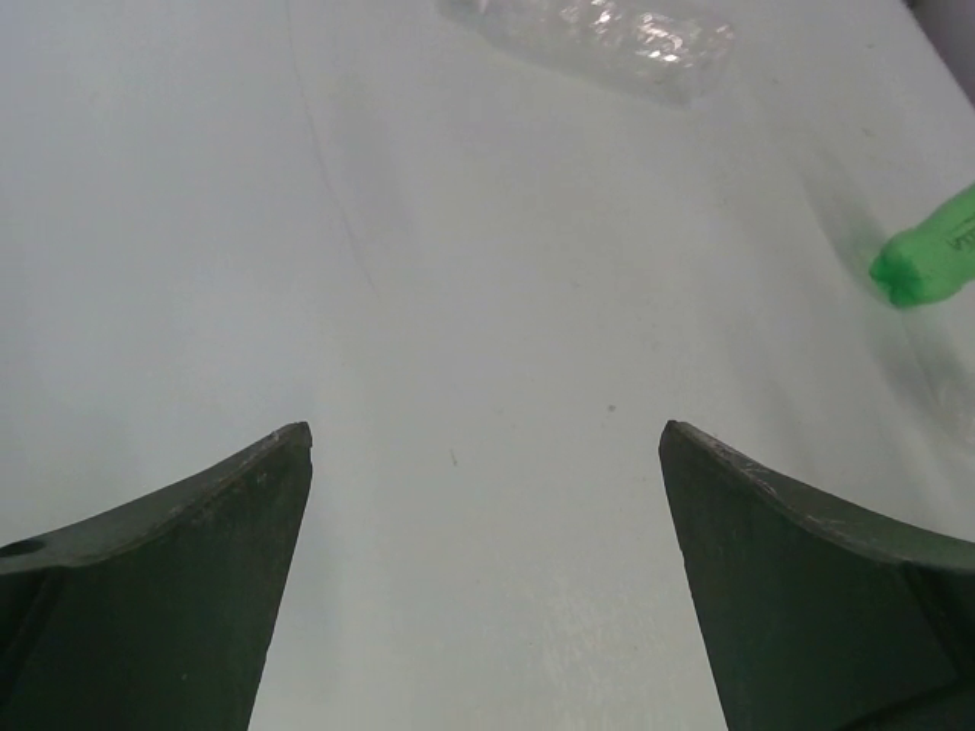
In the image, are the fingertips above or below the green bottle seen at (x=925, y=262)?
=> below
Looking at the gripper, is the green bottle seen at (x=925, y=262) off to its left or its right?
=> right
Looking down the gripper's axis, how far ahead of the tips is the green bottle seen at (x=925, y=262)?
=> 25.2cm
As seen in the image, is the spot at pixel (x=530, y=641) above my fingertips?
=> no
